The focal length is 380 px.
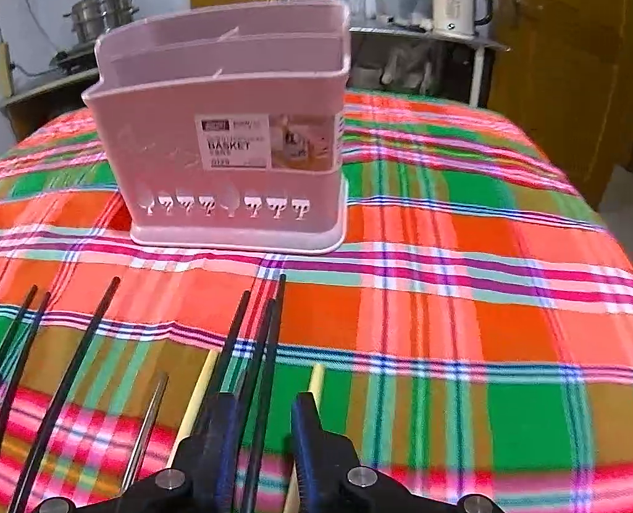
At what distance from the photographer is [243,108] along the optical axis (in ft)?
0.575

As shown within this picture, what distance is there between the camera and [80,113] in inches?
20.88

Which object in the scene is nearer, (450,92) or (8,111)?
(8,111)

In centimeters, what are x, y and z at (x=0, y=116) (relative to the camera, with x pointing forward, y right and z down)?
(100.3, -115.3, -59.9)

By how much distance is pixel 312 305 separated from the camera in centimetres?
19.7

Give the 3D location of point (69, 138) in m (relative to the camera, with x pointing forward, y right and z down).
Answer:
(0.407, -0.314, -0.169)

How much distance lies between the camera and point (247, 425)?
0.145 meters

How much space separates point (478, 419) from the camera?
14.5 cm

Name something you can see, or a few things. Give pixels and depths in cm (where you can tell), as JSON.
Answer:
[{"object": "steel pot", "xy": [102, 9], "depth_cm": 100.4}, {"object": "white kettle", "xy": [456, 5]}]

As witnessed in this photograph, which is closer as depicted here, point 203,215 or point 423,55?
point 203,215

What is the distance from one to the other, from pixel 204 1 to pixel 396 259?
5.168ft

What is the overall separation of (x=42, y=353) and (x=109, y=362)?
0.048 meters

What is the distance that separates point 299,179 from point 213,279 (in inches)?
2.93

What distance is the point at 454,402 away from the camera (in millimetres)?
152

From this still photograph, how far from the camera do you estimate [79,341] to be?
0.175 m

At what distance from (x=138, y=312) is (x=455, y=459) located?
0.175m

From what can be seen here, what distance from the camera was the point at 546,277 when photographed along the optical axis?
0.210 m

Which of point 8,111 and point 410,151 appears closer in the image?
point 410,151
